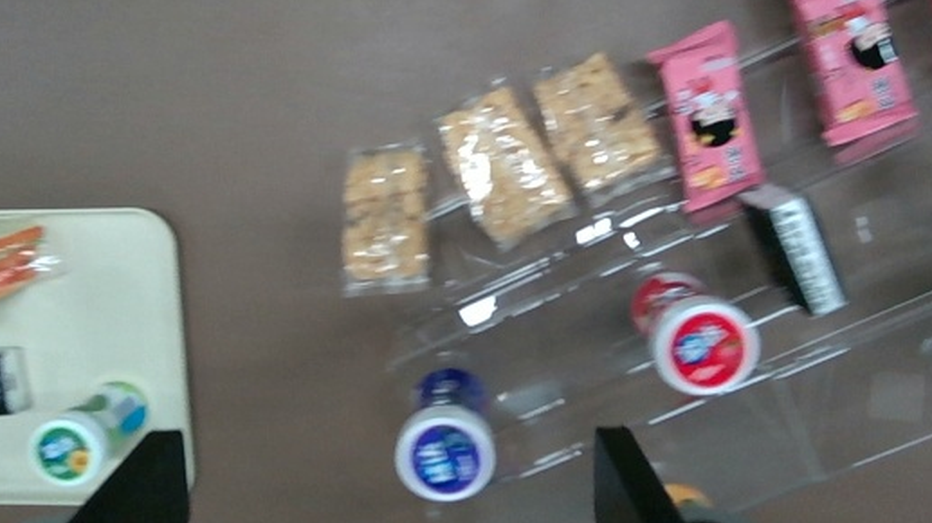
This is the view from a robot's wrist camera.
Operator: The cream tray at 73,302 doesn't move. Which way, right or left, does the blue-lidded bottle need to travel in the image to reach it?
Robot: left
Operator: From this view, does the blue-lidded bottle appear wider than 1 inch? Return a boolean.
Robot: True
Operator: To put the blue-lidded bottle at the cream tray at 73,302, which way in the frame must it move? Answer with up or down.
Robot: up
